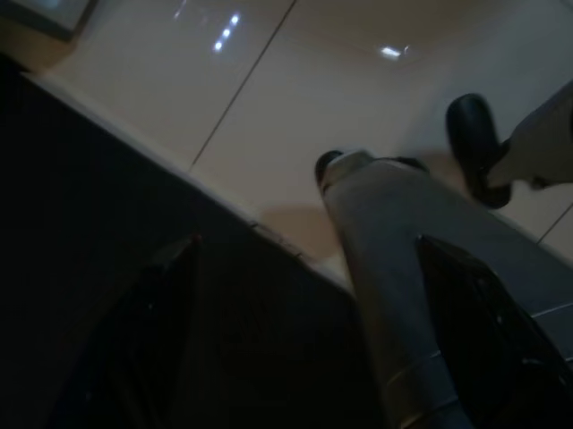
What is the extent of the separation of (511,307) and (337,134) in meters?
0.549

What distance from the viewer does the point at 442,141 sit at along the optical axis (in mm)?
600

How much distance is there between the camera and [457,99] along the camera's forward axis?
57.4 cm

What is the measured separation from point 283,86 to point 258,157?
12.4 cm

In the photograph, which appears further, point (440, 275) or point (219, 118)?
point (219, 118)

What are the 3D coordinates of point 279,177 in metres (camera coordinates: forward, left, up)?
(0.619, 0.019, 0.059)

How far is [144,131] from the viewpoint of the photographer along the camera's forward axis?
633 mm

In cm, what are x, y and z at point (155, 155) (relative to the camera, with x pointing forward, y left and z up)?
(64.5, 24.1, 10.1)

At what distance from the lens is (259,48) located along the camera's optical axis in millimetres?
593

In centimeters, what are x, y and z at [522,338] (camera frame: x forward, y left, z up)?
(6.9, -4.4, -2.4)

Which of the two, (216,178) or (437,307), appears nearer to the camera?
(437,307)

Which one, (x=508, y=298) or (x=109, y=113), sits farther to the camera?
(x=109, y=113)

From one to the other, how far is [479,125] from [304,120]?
26.8 cm

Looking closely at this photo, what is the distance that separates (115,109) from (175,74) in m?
0.125

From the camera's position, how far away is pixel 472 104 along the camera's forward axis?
1.849 feet

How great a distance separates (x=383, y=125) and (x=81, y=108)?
527 mm

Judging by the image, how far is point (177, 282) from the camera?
9.1 centimetres

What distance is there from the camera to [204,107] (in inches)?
24.24

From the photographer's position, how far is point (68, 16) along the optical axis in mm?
605

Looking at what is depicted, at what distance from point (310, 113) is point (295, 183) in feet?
0.387

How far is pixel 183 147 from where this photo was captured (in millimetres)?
632
